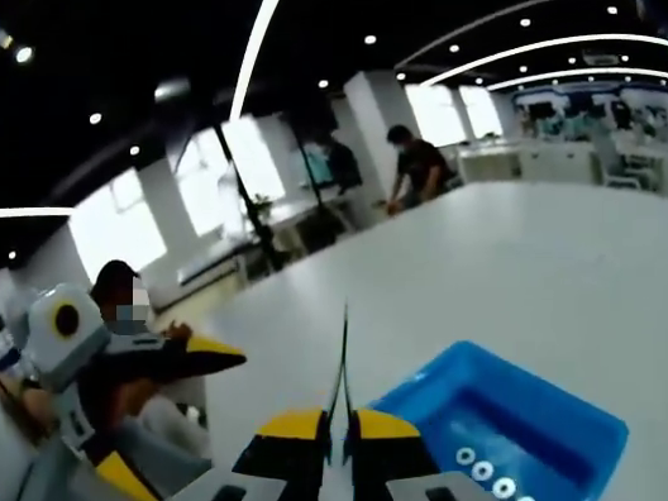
**Question:** What's the z-distance of point (171, 252) from the camera?
A: 7.63 m B: 11.29 m C: 5.16 m D: 3.48 m
**Answer:** D

**Question:** What's the z-distance of point (389, 96) from the camera?
A: 3.16 m B: 2.14 m C: 4.68 m D: 1.44 m
**Answer:** A

**Question:** What's the z-distance of point (377, 380) from the camera?
A: 0.11 m B: 0.17 m C: 0.26 m
**Answer:** C

**Question:** What's the z-distance of point (318, 391) from the camera?
A: 0.83 m B: 0.27 m C: 0.48 m
**Answer:** B

**Question:** What's the z-distance of point (421, 90) from the camera?
A: 4.05 m B: 6.03 m
**Answer:** A

**Question:** What's the z-distance of point (128, 161) from the camera?
A: 6.45 m B: 3.01 m
**Answer:** B

**Question:** What's the z-distance of point (458, 173) from the camera?
A: 2.36 m B: 5.13 m
**Answer:** A

